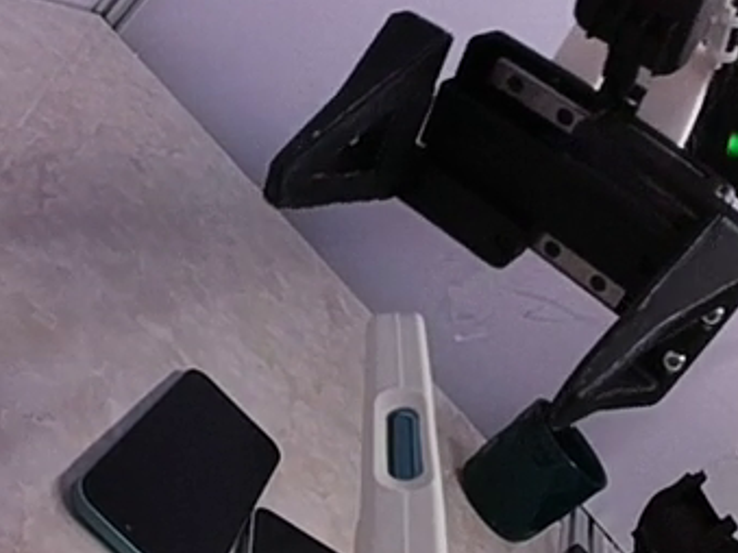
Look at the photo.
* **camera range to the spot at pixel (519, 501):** 56.1 cm
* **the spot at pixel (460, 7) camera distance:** 74.5 cm
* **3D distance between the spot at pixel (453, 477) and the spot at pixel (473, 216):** 38.1 cm
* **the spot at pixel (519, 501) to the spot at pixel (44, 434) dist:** 37.7 cm
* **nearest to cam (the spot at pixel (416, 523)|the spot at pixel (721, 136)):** The spot at pixel (416, 523)
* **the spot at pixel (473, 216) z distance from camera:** 25.9 cm
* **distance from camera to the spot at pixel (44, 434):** 30.2 cm
